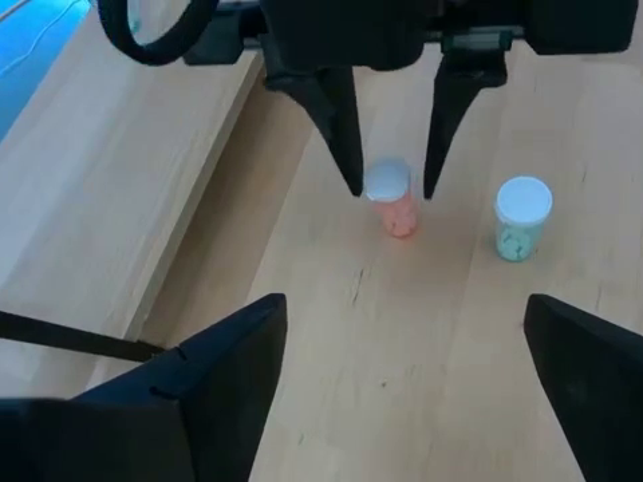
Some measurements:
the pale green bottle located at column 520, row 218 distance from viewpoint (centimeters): 20.4
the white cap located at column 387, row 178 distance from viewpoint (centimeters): 23.7
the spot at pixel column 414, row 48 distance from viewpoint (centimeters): 12.9
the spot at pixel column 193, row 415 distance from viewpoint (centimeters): 6.5
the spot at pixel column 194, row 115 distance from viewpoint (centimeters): 32.5
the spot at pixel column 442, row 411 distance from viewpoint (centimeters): 23.6
